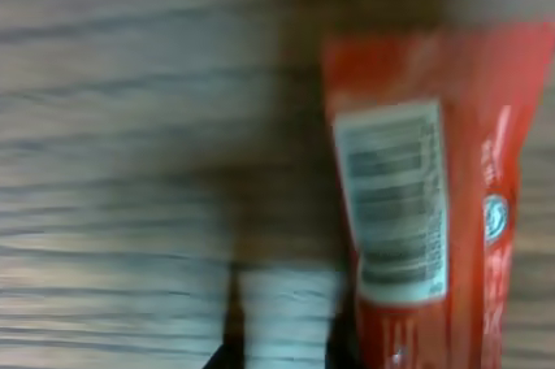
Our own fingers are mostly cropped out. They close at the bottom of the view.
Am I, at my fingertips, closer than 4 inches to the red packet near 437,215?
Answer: Yes.
